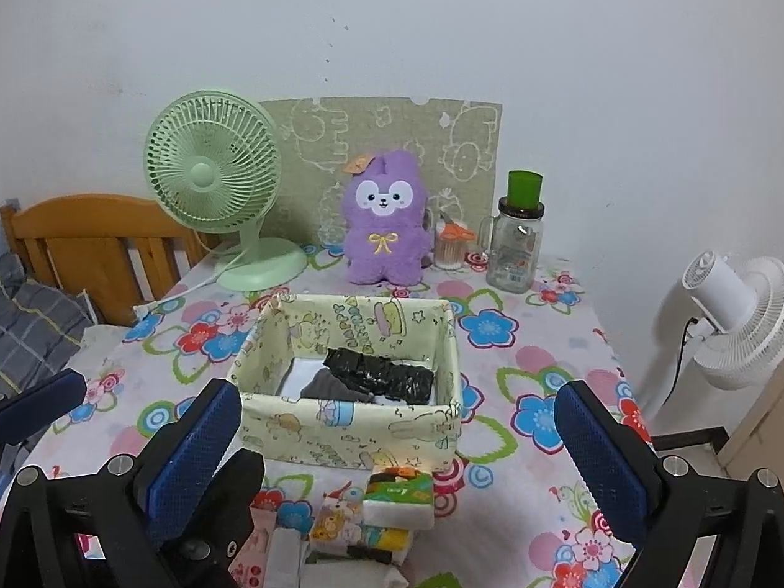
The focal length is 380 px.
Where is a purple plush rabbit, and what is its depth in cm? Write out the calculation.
Location: (387, 243)
Endpoints: (345, 220), (422, 216)
Apparent span = √((422 − 345)² + (220 − 216)²) = 77 px
Real span ≈ 12.5 cm
Depth = focal length × real span / apparent span = 380 × 12.5 / 77 = 61.7 cm
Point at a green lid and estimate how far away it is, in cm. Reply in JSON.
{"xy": [522, 184], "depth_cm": 53.0}
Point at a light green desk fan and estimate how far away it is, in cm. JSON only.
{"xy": [211, 153], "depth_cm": 45.0}
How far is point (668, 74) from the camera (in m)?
0.506
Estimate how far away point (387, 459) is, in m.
0.309
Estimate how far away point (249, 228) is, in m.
0.615
